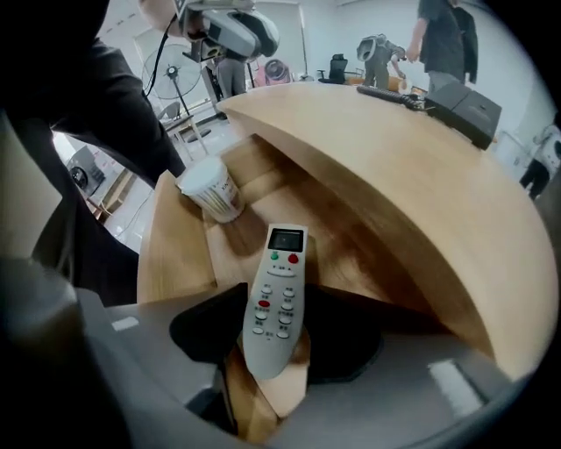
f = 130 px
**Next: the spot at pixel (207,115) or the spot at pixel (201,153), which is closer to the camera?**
Between the spot at pixel (207,115) and the spot at pixel (201,153), the one closer to the camera is the spot at pixel (201,153).

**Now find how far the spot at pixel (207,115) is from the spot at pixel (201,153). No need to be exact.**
The vector from the spot at pixel (201,153) to the spot at pixel (207,115) has a length of 1.6 meters.

